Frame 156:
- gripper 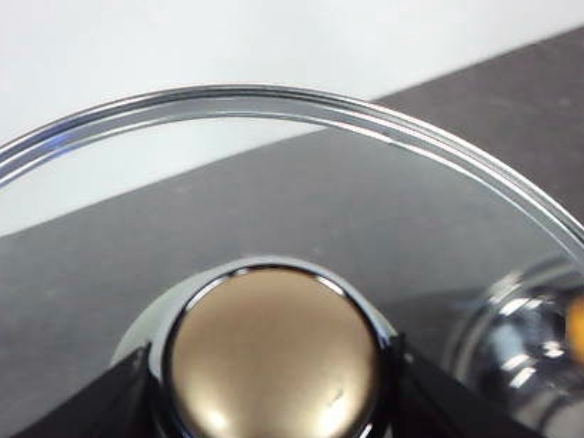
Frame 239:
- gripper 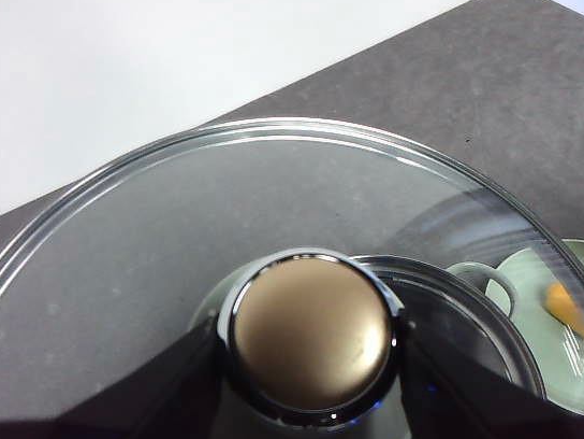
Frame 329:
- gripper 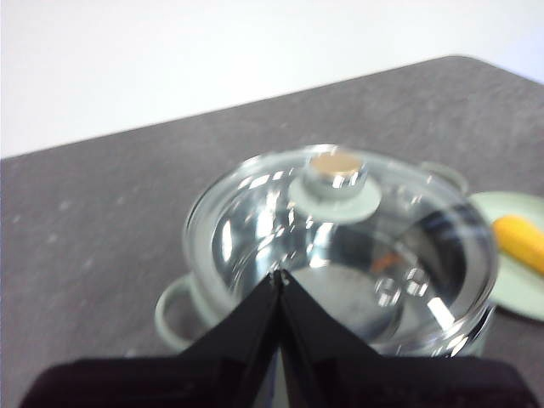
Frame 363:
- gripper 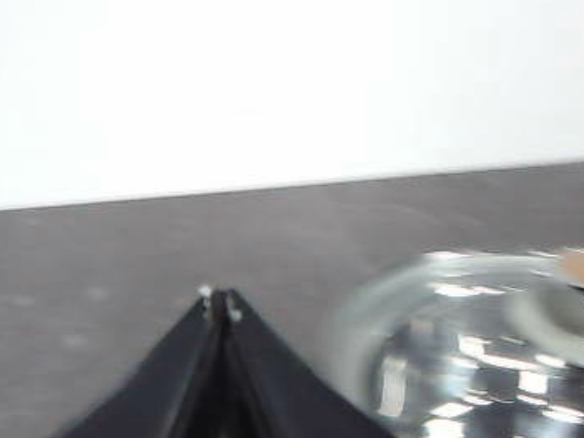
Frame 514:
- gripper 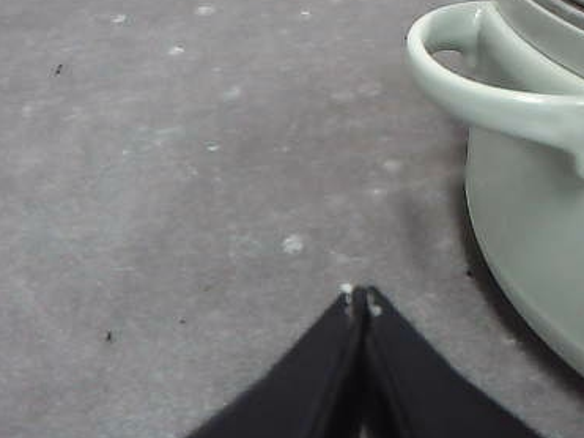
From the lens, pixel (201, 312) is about 11.7 inches away.
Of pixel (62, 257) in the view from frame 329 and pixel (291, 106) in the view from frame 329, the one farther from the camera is pixel (291, 106) in the view from frame 329.
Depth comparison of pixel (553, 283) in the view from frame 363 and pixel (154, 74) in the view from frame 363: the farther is pixel (154, 74) in the view from frame 363.
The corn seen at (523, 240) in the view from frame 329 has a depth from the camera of 17.1 inches.
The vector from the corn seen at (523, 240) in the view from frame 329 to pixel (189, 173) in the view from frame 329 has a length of 18.5 inches.
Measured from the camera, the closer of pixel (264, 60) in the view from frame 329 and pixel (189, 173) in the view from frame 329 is pixel (189, 173) in the view from frame 329.
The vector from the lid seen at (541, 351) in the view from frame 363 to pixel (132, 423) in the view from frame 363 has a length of 12.0 inches.
